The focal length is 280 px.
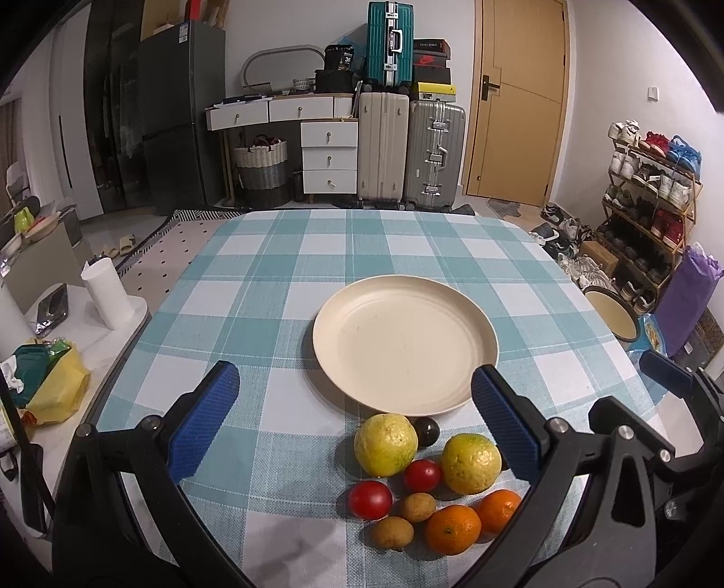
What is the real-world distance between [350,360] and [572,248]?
1807 mm

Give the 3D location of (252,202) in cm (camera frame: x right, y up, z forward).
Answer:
(-69.8, 55.1, 175.8)

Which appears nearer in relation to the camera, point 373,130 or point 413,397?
point 413,397

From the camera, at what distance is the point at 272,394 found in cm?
24.5

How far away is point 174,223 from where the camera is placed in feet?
5.403

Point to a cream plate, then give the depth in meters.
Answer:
(405,346), 0.295 meters

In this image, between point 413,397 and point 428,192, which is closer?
point 413,397

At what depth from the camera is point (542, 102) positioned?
1.611 m

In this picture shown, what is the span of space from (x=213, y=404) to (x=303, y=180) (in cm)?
185.9

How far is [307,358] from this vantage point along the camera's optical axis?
283mm

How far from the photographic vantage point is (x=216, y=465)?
178 mm

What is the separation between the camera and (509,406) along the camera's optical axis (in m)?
0.078

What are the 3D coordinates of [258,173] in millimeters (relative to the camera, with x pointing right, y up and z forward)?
(-623, 706, 1620)

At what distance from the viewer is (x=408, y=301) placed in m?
0.348

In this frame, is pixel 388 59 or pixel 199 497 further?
pixel 388 59

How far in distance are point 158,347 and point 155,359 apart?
0.020 meters

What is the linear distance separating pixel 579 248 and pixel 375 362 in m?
1.725

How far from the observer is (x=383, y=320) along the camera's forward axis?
32.4 cm
